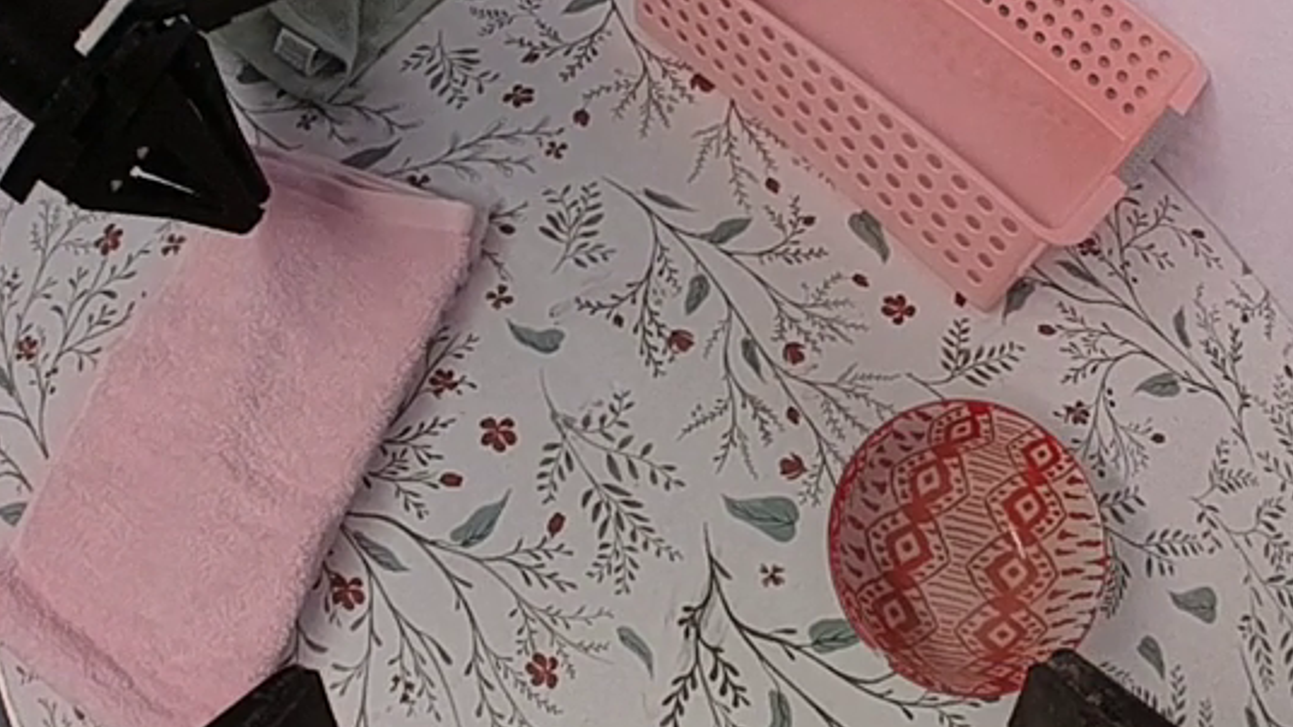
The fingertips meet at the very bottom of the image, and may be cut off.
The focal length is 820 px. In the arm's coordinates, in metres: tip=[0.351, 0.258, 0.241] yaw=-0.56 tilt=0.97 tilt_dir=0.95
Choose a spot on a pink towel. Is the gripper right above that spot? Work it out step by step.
Pink towel: pixel (157, 571)
Where the gripper would land: (631, 724)
Offset right in the image ≈ -0.213 m
Offset up in the image ≈ 0.050 m
Image right, in the arm's axes = (cos(yaw), sin(yaw)) = (cos(-0.56), sin(-0.56)) = (0.847, -0.531)
Image up, in the arm's axes = (-sin(yaw), cos(yaw)) = (0.531, 0.847)
Move = offset right × image right + offset up × image up = -0.213 × (0.847, -0.531) + 0.050 × (0.531, 0.847) = (-0.154, 0.155) m
Target = tip + move = (0.351, 0.258) + (-0.154, 0.155) = (0.197, 0.413) m
Distance to move = √((-0.154)² + 0.155²) = 0.218 m
Lined up (within 0.02 m)? 0.218 ≥ 0.02, so no
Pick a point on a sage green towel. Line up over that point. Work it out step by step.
Sage green towel: pixel (311, 42)
Where the gripper would land: (631, 724)
Offset right in the image ≈ -0.187 m
Offset up in the image ≈ 0.345 m
Image right, in the arm's axes = (cos(yaw), sin(yaw)) = (cos(-0.56), sin(-0.56)) = (0.847, -0.531)
Image up, in the arm's axes = (-sin(yaw), cos(yaw)) = (0.531, 0.847)
Move = offset right × image right + offset up × image up = -0.187 × (0.847, -0.531) + 0.345 × (0.531, 0.847) = (0.025, 0.392) m
Target = tip + move = (0.351, 0.258) + (0.025, 0.392) = (0.376, 0.650) m
Distance to move = √(0.025² + 0.392²) = 0.393 m
Lined up already (within 0.02 m)? 0.393 ≥ 0.02, so no
